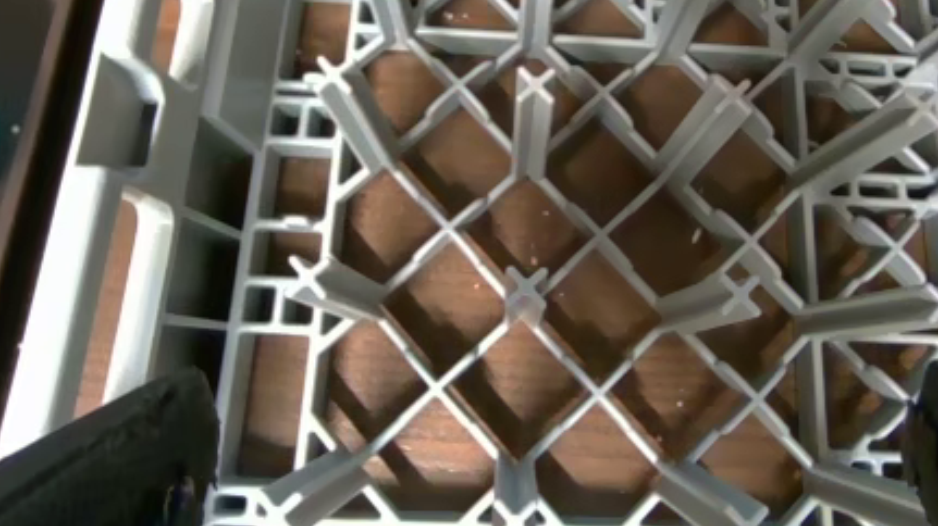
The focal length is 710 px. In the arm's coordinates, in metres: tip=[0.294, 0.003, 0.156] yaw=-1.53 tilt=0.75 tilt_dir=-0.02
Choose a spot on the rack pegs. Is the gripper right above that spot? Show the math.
Rack pegs: at (538, 107)
Going straight down, the gripper lands at: (526, 409)
Error right in the picture ≈ 0.000 m
Error up in the picture ≈ 0.078 m
Picture right, in the arm's axes = (cos(yaw), sin(yaw)) = (cos(-1.53), sin(-1.53)) = (0.041, -0.999)
Picture up, in the arm's axes = (-sin(yaw), cos(yaw)) = (0.999, 0.041)
Move = error right × picture right + error up × picture up = 0.000 × (0.041, -0.999) + 0.078 × (0.999, 0.041) = (0.078, 0.003) m
Goal = tip + move = (0.294, 0.003) + (0.078, 0.003) = (0.372, 0.006) m
Distance to move = √(0.078² + 0.003²) = 0.078 m
Lined up (within 0.02 m)? 0.078 ≥ 0.02, so no
